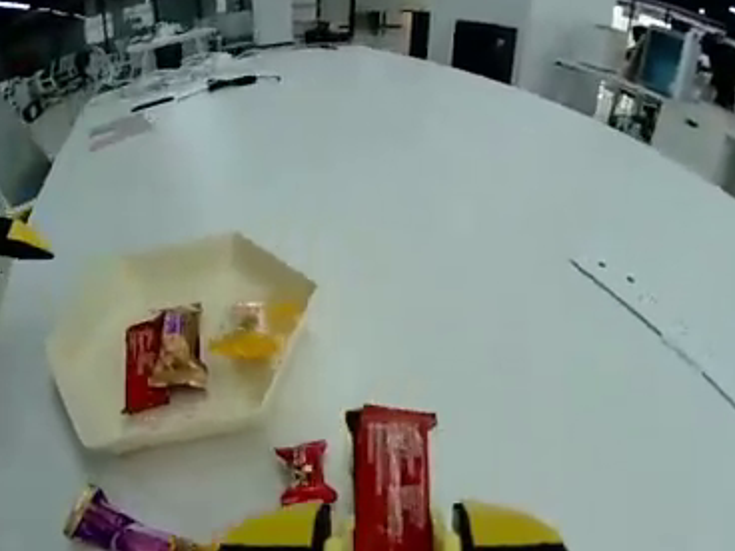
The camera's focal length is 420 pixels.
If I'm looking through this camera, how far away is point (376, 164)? 57.1 centimeters
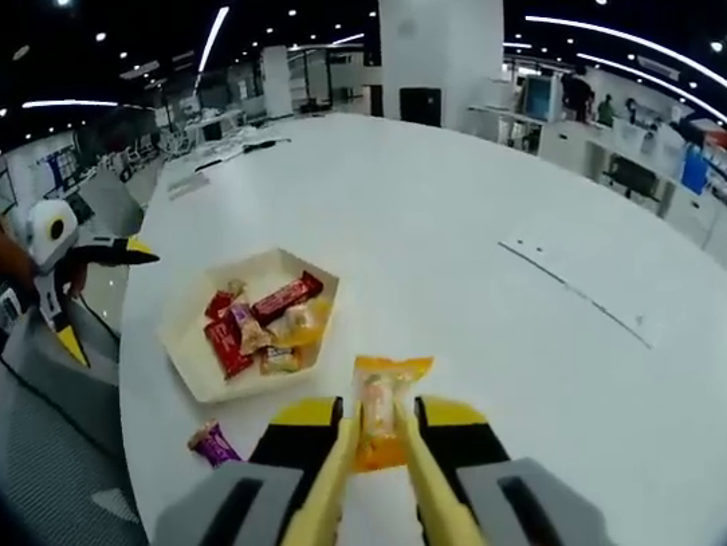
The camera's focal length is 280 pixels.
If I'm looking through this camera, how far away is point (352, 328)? 30.0 centimeters
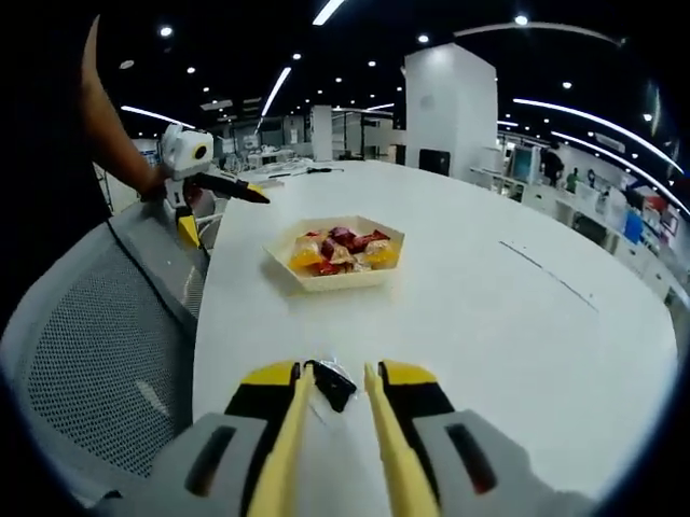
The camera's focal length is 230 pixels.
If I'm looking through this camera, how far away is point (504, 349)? 18.7 centimeters
